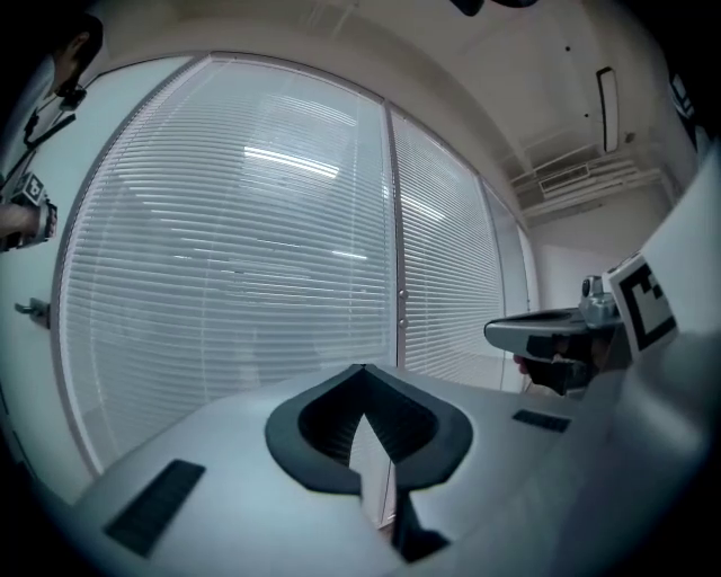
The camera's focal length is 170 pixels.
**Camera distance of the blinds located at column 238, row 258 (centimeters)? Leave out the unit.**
33.0

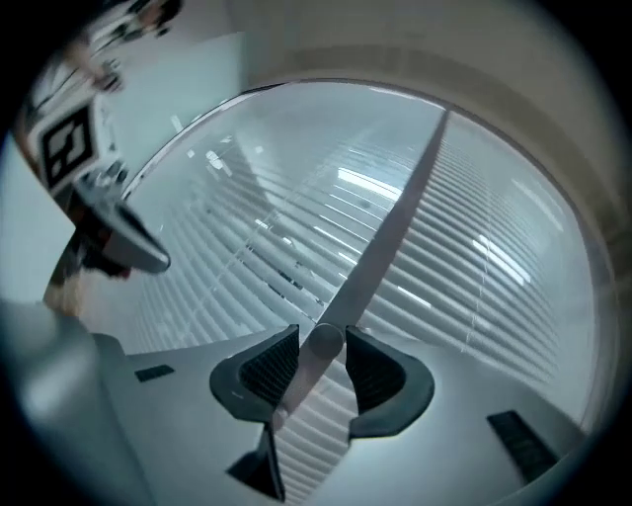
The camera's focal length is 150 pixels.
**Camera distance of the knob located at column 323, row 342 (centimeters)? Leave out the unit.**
12.0

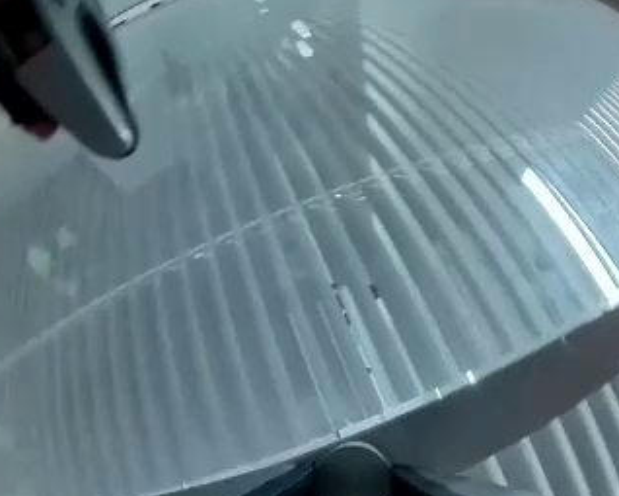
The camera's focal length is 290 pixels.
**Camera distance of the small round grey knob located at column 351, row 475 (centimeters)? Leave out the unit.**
8.7

